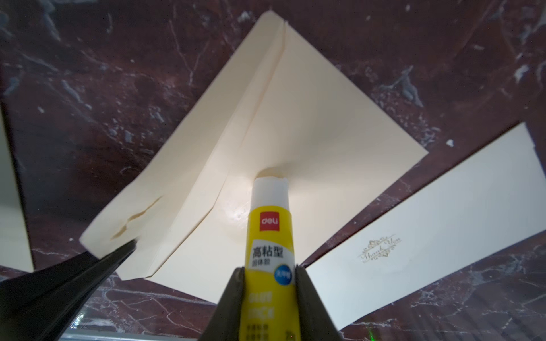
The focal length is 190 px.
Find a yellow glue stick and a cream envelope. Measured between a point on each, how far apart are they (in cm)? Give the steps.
Yellow glue stick: at (270, 314), depth ≈ 7.2 cm
Cream envelope: at (281, 117), depth ≈ 10.7 cm
Difference in the image plane ≈ 7.7 cm
Depth difference = 10.7 - 7.2 = 3.5 cm
Distance = sqrt(difference in the image plane^2 + depth difference^2) = sqrt(7.7^2 + 3.5^2) = 8.5 cm
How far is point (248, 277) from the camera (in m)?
0.08
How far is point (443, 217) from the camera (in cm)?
14.5
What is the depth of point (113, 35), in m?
0.09
